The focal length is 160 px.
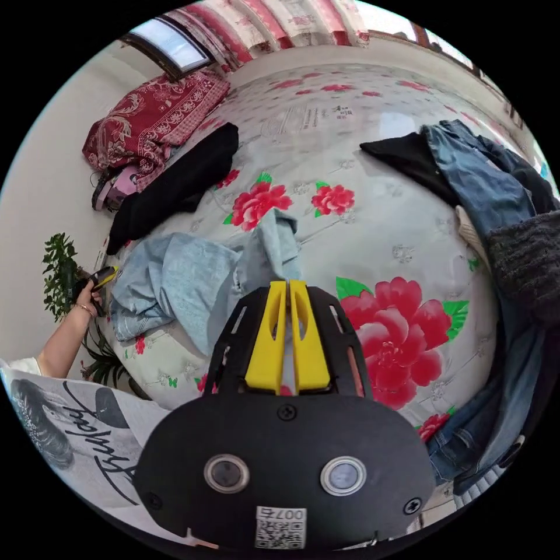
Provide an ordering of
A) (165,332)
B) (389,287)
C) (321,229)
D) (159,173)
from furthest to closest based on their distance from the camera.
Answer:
1. (159,173)
2. (165,332)
3. (321,229)
4. (389,287)

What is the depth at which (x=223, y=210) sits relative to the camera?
1.486ft

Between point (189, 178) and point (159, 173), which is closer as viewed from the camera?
point (189, 178)

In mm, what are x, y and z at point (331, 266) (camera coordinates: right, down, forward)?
(97, -38, 312)

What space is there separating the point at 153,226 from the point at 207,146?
42.0 cm

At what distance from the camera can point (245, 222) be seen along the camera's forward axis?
0.411 m

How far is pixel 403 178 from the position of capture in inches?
11.16

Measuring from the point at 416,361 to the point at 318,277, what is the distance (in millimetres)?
251

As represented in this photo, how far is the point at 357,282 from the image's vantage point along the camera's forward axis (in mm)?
290

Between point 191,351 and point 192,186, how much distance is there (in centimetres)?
54.2

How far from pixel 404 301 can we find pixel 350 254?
137 mm

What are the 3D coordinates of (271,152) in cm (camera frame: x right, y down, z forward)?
(-3.6, -44.8, 44.4)

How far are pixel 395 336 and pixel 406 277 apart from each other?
0.369 ft

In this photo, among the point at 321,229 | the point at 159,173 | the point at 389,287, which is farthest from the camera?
the point at 159,173

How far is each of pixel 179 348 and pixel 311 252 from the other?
0.444 meters

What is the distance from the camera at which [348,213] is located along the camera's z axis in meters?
0.320

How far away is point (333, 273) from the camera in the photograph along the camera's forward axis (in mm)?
308

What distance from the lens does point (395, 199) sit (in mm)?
286

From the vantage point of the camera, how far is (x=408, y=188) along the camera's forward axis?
0.909ft

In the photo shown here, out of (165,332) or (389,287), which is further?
(165,332)

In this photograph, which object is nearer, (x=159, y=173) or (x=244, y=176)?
(x=244, y=176)

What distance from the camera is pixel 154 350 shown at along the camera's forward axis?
1.453 ft

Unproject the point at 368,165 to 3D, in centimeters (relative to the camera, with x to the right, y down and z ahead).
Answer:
(22.4, -31.2, 32.1)
